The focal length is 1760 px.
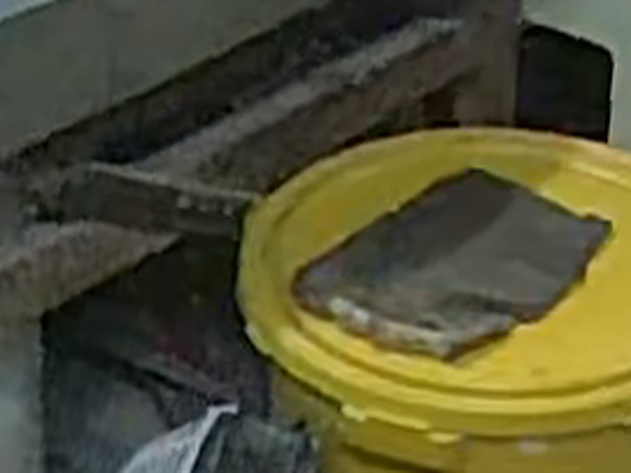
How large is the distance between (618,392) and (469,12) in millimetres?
592

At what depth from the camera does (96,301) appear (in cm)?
166.4

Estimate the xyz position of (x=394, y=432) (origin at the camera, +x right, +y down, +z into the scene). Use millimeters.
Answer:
(60, 150, 1351)

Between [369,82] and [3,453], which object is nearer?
[3,453]

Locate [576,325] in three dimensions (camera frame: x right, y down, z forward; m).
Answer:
(0.210, 0.071, 1.414)

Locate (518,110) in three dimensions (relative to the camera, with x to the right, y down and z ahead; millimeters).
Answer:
(242, -151, 2107)

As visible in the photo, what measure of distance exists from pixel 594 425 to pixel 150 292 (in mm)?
462

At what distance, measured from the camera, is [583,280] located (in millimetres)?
1461

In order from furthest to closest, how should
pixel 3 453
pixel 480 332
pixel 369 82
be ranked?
pixel 369 82 > pixel 3 453 > pixel 480 332

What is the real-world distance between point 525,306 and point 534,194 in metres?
0.20

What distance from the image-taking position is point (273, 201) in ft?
5.33

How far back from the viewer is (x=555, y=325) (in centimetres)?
141.2

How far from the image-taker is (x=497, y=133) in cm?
168.4

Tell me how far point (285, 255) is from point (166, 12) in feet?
0.99

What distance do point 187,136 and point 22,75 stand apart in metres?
0.30

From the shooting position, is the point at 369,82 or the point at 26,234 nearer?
the point at 26,234

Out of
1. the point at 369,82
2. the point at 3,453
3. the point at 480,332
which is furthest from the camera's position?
the point at 369,82

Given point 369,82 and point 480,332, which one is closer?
point 480,332

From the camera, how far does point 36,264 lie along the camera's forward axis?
4.961 feet

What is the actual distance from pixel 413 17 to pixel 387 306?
42.3 centimetres

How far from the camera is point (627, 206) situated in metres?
1.52

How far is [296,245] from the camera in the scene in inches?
64.84

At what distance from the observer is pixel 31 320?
5.085ft
